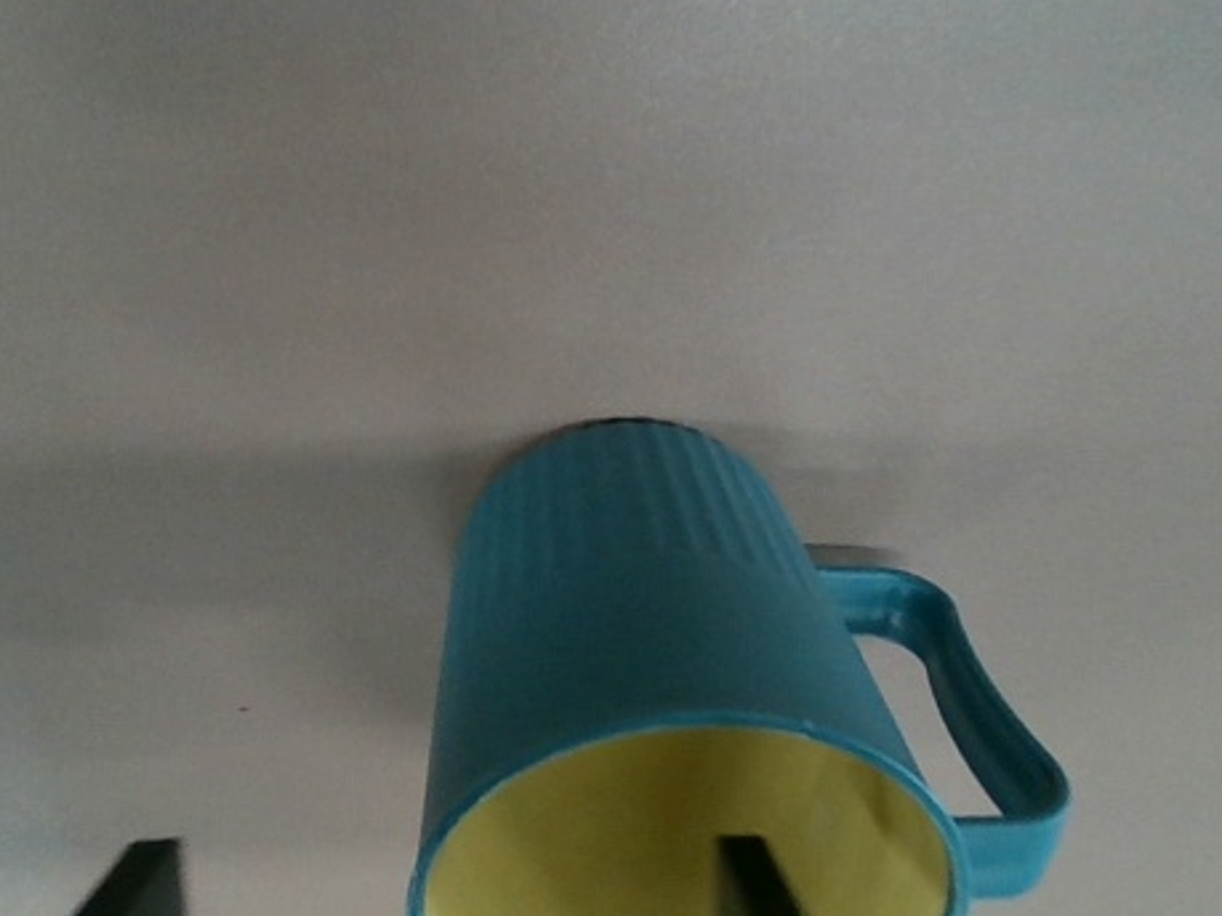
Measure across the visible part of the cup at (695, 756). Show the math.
Physical size ≈ 9.9 cm
Edge pixels: (436, 720), (1066, 809)
Size in the image = sqrt((1066 - 436)^2 + (809 - 720)^2) = 636 px
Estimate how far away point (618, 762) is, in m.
0.223
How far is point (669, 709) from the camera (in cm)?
12.8
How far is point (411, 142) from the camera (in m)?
0.184
